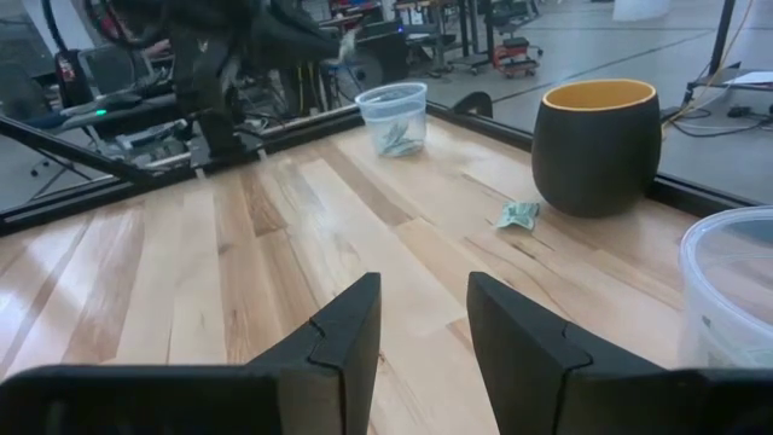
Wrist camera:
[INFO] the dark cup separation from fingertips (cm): 26.7
